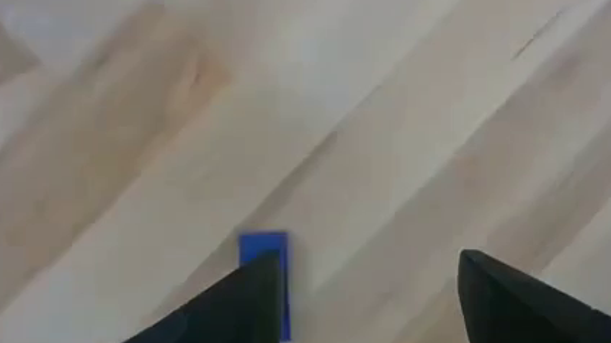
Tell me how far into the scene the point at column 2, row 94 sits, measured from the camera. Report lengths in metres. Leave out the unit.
0.184

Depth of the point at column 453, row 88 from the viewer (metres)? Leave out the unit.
0.211

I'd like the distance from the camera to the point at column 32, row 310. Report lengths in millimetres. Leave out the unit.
199

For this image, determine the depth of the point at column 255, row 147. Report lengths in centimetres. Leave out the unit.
20.2

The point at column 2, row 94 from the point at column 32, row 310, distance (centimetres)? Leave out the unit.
8.9

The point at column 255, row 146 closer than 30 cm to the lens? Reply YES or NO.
YES.

